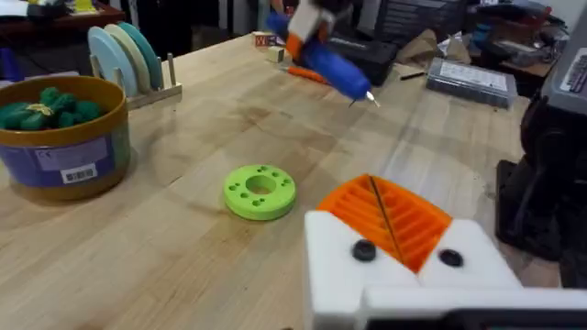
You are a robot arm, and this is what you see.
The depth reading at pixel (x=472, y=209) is 45.3 cm.
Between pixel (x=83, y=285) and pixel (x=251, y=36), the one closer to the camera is pixel (x=83, y=285).
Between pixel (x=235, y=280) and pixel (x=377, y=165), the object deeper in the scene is pixel (x=377, y=165).
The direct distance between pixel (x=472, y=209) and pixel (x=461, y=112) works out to 33.5 cm.
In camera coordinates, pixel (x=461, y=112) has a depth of 71.3 cm.
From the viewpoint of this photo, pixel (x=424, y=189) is 47.6 cm away.
